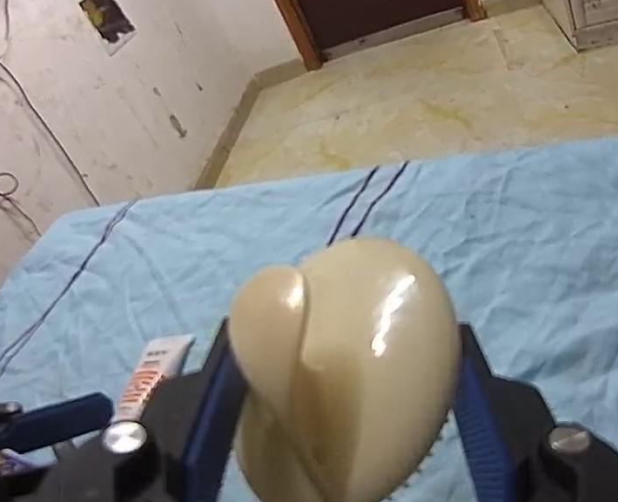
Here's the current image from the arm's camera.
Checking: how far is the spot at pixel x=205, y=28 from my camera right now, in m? 2.29 meters
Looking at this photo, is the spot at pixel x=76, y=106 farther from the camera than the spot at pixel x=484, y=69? no
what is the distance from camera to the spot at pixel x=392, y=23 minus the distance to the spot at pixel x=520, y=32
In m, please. 0.41 meters
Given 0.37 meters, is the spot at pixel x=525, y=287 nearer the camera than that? yes
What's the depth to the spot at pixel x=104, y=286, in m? 0.33 meters
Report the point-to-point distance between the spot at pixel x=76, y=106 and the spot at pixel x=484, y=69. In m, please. 1.46 meters
